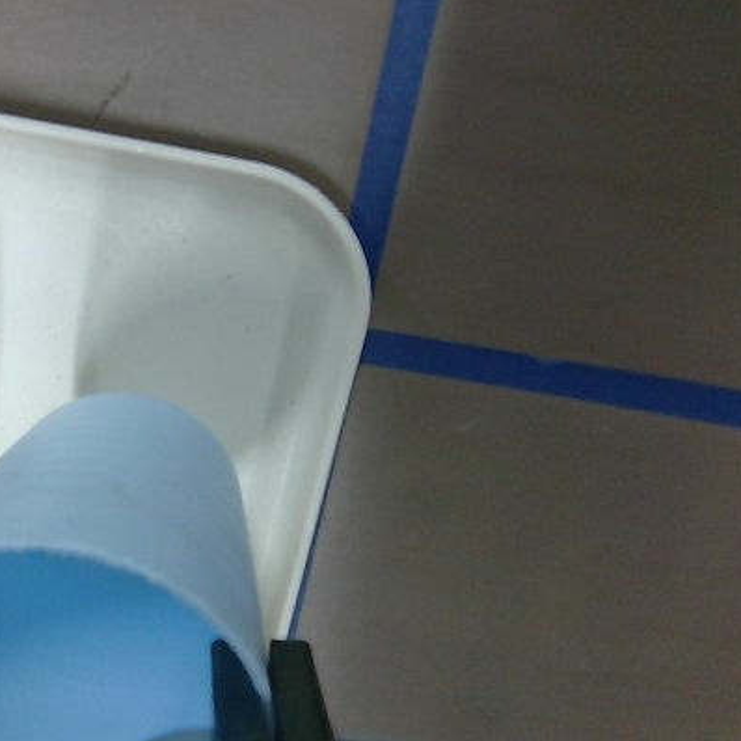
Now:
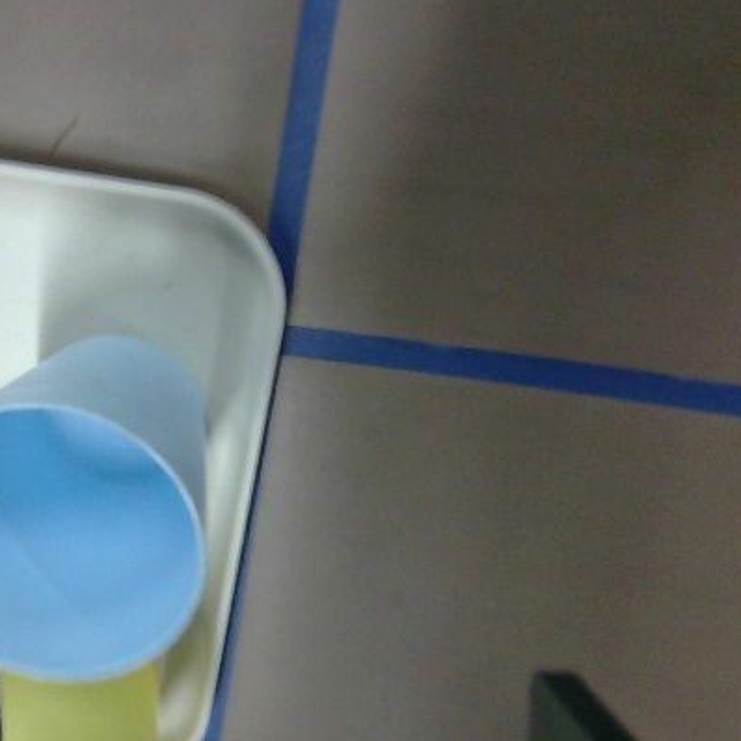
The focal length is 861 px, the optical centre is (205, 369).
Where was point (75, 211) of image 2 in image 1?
[123, 184]
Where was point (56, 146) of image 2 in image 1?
[104, 105]
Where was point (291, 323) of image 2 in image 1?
[371, 326]
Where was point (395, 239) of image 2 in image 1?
[502, 231]
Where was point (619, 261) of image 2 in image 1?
out of view
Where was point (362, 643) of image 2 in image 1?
[425, 696]
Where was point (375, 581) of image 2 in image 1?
[446, 628]
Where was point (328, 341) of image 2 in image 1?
[413, 349]
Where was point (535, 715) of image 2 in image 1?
on the gripper
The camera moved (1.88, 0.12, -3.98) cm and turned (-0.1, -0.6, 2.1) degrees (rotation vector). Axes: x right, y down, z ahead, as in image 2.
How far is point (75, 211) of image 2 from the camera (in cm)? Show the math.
Match in image 1: (123, 184)
Lens distortion: small
Without the rotation = (123, 184) rotated by (0.1, 0.6, -2.1) degrees = (125, 186)
Disparity in x = 125 − 75 = 50 px
Pixels from centre = 125 − 205 = -80 px
Depth = (focal length × move right − pixels from centre × move ahead) ÷ disparity = (861 × 1.88 − (-80) × (-3.98)) ÷ 50 = (1618.68 − 318.4) ÷ 50 = 1300.28 ÷ 50 = 26.0 cm
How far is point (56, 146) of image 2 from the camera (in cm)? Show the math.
Match in image 1: (104, 105)
Lens distortion: small
Without the rotation = (104, 105) rotated by (0.1, 0.6, -2.1) degrees = (103, 107)
Disparity in x = 103 − 56 = 47 px
Pixels from centre = 103 − 205 = -102 px
Depth = (focal length × move right − pixels from centre × move ahead) ÷ disparity = (861 × 1.88 − (-102) × (-3.98)) ÷ 47 = (1618.68 − 405.96) ÷ 47 = 1212.72 ÷ 47 = 25.8 cm
